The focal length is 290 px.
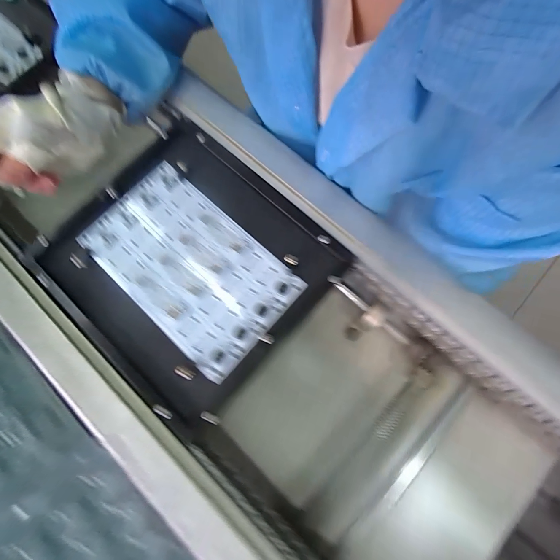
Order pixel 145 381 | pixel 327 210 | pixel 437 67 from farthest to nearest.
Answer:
1. pixel 327 210
2. pixel 145 381
3. pixel 437 67

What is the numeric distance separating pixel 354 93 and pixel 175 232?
21.1 cm

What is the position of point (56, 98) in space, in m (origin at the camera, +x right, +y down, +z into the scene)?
(-0.211, -0.172, 0.270)

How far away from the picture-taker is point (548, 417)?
0.849ft

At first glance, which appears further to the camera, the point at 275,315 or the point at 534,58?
the point at 275,315

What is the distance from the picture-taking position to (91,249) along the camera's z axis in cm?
30.0

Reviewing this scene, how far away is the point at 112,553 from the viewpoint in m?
0.222

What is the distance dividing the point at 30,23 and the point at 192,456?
562 mm

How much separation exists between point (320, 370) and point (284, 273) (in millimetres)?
153

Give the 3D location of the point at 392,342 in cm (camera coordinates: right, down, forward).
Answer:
(14.2, 7.9, 36.0)

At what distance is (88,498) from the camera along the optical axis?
0.235 m

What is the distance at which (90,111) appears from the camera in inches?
11.49

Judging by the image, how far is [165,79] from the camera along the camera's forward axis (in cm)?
31.8

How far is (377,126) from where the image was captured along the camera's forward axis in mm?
199

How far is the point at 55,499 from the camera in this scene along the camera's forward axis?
0.231 meters

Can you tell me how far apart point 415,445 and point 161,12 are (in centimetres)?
55.5

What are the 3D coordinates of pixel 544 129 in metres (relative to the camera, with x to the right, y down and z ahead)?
(0.127, -0.072, 0.137)

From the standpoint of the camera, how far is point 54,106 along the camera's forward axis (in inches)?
10.43

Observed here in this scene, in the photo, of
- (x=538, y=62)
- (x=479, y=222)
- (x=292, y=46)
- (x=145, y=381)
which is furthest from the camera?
(x=145, y=381)

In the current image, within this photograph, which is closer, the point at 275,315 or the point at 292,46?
the point at 292,46

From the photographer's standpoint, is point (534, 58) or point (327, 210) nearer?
point (534, 58)

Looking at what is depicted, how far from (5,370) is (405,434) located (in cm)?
41.8

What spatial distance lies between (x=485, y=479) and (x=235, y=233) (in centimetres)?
41.9
